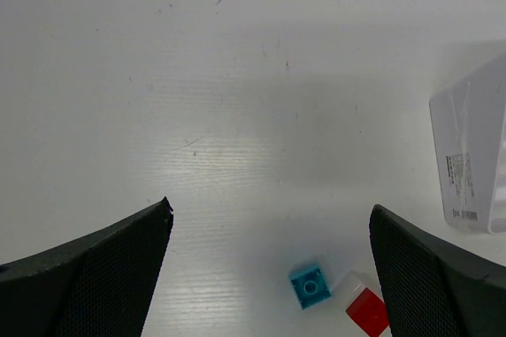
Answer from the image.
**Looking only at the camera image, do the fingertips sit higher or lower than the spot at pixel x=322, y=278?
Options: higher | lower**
higher

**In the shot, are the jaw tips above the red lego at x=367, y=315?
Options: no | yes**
yes

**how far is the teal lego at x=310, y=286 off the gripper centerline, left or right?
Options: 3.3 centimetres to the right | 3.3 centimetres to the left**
3.3 centimetres to the right

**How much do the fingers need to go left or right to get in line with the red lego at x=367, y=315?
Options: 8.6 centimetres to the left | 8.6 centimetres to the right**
8.6 centimetres to the right

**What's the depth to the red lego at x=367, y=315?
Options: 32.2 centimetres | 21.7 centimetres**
32.2 centimetres

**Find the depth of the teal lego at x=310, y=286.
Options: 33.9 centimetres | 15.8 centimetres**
33.9 centimetres

